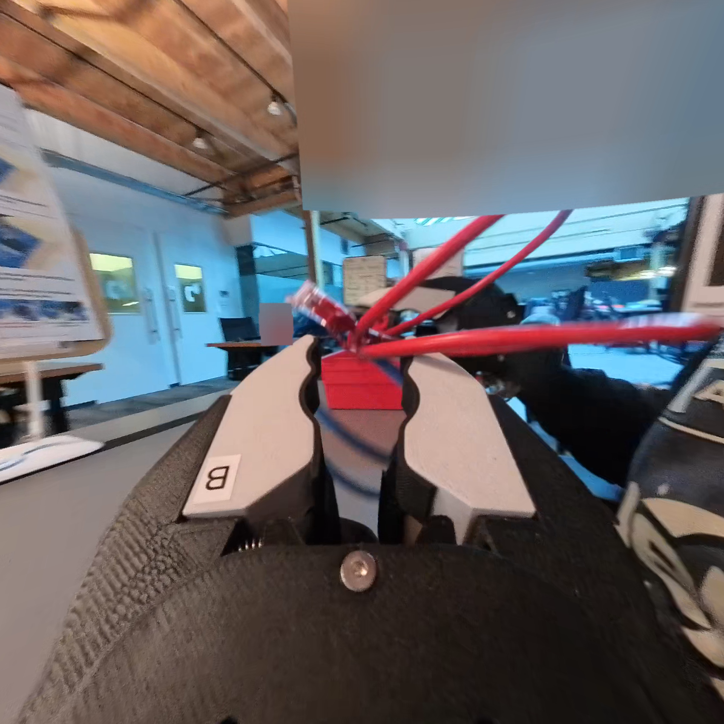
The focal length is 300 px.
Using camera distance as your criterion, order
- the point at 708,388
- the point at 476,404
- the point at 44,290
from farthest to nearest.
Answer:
the point at 44,290
the point at 708,388
the point at 476,404

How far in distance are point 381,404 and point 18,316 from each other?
0.55 meters

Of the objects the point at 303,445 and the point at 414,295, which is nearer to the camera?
the point at 303,445

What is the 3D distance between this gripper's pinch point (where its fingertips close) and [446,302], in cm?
14.1

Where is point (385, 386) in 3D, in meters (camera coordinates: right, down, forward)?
(0.043, 0.044, 0.549)

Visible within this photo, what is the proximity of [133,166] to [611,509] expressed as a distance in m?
5.95

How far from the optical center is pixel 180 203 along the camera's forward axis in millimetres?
4906

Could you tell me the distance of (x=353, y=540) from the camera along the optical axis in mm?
229

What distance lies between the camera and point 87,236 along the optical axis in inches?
151.99

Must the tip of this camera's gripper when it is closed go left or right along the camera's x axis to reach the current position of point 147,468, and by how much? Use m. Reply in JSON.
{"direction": "left", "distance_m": 0.272}

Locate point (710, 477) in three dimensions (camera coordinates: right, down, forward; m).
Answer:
(0.173, 0.057, 0.151)

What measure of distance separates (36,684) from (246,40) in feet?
13.63

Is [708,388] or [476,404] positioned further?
[708,388]

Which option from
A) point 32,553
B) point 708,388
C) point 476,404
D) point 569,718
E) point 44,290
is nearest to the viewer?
point 569,718

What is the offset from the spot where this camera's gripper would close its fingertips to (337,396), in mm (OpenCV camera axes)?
(-47, 76, 446)

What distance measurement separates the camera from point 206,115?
3.26 m

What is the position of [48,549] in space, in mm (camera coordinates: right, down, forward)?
(-255, 152, 247)

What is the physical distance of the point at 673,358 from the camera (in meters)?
3.67

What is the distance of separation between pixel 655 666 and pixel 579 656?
0.042 feet

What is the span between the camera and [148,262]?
4499mm

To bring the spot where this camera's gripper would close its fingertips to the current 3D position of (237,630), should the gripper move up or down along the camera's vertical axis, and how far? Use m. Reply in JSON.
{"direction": "down", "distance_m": 0.048}

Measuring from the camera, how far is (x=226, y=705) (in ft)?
0.12

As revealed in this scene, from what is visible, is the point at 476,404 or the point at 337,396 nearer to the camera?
the point at 476,404

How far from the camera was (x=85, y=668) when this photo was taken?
0.04 metres

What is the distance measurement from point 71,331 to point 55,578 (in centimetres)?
39.5

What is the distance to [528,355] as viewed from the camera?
27.2 cm

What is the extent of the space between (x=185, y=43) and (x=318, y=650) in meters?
4.31
